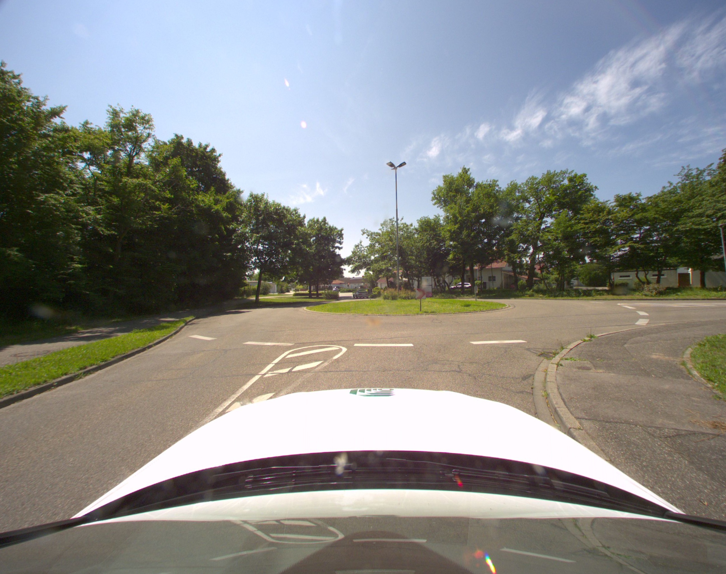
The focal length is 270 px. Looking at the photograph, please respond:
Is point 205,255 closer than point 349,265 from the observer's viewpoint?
Yes

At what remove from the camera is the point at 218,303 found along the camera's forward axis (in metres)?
29.5

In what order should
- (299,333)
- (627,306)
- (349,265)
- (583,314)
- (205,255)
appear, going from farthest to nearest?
(349,265) → (205,255) → (627,306) → (583,314) → (299,333)

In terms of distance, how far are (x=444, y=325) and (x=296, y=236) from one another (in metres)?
19.3

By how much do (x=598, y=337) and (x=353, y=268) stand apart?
40.2 metres

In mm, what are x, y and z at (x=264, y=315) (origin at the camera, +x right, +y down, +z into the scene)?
(-5780, 1646, 15212)

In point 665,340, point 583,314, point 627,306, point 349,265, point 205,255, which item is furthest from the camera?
point 349,265

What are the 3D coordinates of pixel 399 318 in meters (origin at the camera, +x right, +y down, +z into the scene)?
(1.36, 1.41, 11.79)

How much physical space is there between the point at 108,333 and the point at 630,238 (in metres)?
36.2

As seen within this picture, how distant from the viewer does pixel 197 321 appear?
14.1 meters

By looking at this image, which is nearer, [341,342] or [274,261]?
[341,342]

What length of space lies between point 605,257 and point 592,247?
4.78 metres

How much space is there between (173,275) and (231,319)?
7.32 metres

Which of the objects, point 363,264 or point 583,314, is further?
point 363,264

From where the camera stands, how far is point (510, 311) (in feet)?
44.1

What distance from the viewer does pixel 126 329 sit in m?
10.8

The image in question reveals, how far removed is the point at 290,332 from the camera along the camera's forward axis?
9.18 metres

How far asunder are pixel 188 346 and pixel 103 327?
279 inches

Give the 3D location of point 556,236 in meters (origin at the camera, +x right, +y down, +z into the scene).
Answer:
(20.71, -5.30, 29.80)

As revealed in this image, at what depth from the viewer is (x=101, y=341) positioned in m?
7.98

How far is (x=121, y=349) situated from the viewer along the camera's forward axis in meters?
6.78

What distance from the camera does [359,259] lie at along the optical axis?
41.1 m

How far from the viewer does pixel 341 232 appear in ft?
141
